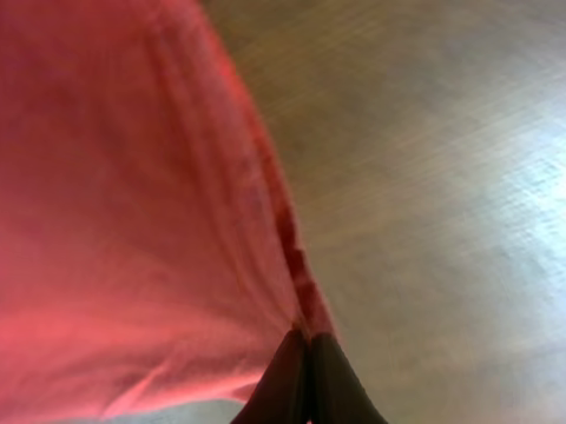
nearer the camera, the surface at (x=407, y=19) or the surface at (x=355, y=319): surface at (x=407, y=19)
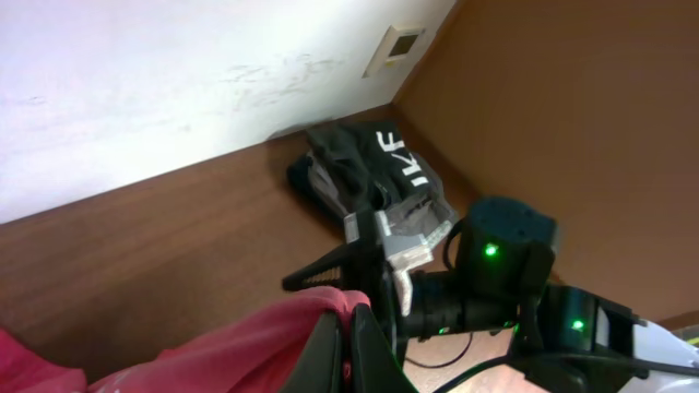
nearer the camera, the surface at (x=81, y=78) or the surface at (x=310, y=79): surface at (x=81, y=78)
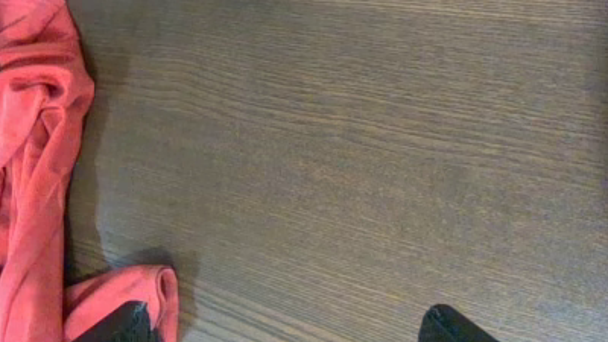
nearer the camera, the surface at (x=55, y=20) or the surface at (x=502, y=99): surface at (x=502, y=99)
